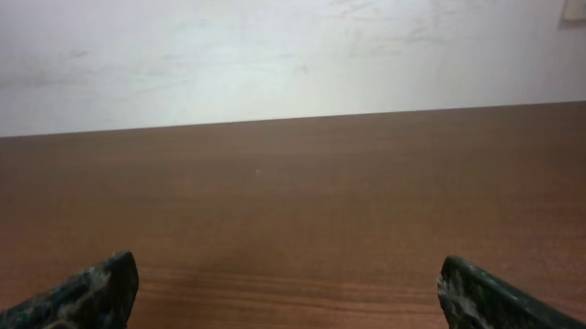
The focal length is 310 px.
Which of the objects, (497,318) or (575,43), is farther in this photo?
(575,43)

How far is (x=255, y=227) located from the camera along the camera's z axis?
369mm

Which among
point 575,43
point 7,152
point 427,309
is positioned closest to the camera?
point 427,309

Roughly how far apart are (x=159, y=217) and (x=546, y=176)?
49.4 cm

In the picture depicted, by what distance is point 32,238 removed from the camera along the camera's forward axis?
0.401 m

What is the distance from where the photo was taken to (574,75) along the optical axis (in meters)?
0.527

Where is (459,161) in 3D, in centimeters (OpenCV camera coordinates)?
(23.3, -0.4, 43.5)

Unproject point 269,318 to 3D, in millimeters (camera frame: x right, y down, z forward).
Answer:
(-20, 132, 267)

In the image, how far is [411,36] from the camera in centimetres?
53.1

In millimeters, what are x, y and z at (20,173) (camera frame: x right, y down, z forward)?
(-508, 16, 572)

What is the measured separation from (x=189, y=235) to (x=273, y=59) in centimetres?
36.2

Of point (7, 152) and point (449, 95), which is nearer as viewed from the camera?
point (449, 95)

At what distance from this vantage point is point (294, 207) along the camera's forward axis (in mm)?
393

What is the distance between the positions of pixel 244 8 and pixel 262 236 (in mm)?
405

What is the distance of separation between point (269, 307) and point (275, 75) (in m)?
0.436

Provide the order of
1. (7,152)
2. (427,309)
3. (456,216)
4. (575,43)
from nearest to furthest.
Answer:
(427,309) < (456,216) < (575,43) < (7,152)

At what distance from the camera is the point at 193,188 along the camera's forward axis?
45.8cm

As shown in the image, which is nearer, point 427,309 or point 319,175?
point 427,309

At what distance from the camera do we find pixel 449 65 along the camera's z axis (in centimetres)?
54.7

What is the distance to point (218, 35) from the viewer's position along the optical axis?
1.871ft

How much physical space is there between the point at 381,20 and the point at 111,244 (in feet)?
1.718

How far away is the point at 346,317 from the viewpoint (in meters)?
0.260
